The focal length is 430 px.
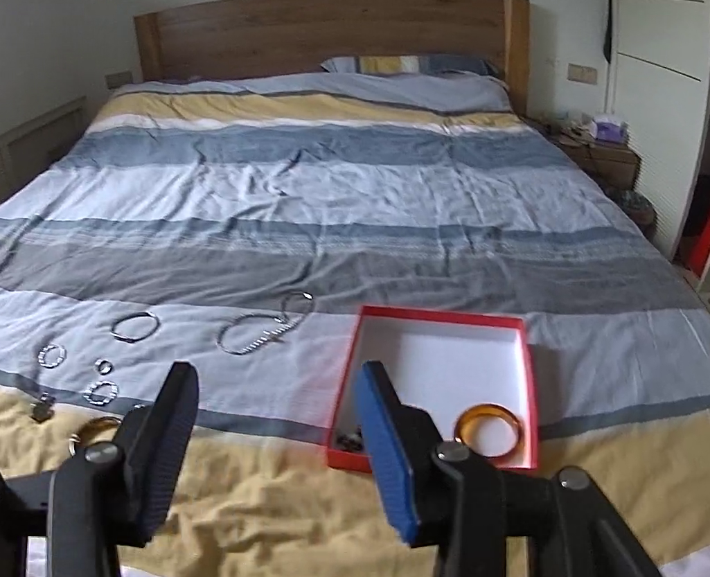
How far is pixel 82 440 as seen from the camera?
379mm

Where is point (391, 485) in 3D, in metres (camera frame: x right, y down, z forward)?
(0.009, 0.040, 0.080)

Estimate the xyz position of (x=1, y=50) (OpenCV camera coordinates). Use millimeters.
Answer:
(-1507, -1047, 1153)

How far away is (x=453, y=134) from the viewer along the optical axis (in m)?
1.282

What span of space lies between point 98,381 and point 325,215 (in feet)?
1.696

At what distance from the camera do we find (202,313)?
1.873ft

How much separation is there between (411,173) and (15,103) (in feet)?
5.892

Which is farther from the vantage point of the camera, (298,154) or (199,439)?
(298,154)

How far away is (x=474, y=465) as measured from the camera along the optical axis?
0.254ft

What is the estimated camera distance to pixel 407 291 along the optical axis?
62.3 centimetres

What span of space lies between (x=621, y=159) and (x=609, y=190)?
0.152 metres

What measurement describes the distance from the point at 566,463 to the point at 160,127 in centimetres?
151.4

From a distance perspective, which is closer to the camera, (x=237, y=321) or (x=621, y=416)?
(x=621, y=416)

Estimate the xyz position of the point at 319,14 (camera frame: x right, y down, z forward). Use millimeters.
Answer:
(-109, -1194, 1587)

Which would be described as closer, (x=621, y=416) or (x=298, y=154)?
(x=621, y=416)

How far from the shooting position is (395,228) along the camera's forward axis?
2.555 ft

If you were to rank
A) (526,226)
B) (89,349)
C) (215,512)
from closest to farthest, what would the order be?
(215,512) < (89,349) < (526,226)

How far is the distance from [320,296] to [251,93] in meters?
1.194

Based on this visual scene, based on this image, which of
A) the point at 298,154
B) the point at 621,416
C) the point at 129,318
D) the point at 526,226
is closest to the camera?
the point at 621,416

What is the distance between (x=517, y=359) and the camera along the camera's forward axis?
498 mm

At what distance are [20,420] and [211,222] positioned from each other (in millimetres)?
521

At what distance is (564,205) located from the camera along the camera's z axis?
871 mm

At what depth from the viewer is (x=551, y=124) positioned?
1.761 meters
